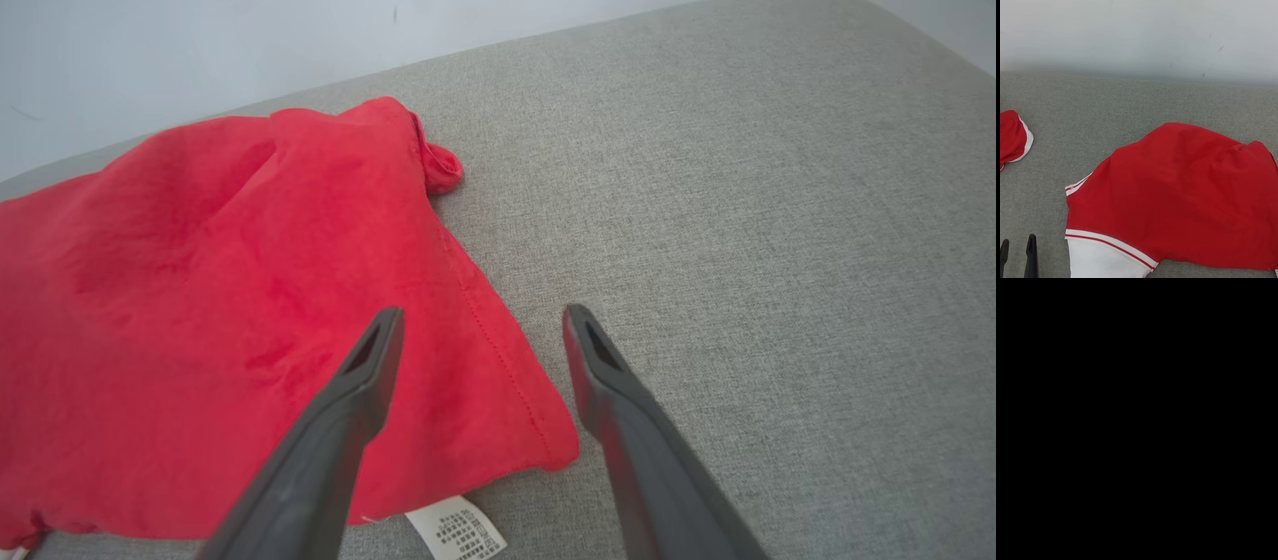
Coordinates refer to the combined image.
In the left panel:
Query: Give me the depth of the label at (456, 531). Roughly is fine.
Result: 14 cm.
Query: dist the label at (456, 531) to the spot at (749, 423)? Roughly is fine.
Result: 11 cm.
Query: What's the camera depth reading for the spot at (119, 194)? Roughly is fine.
Result: 21 cm.
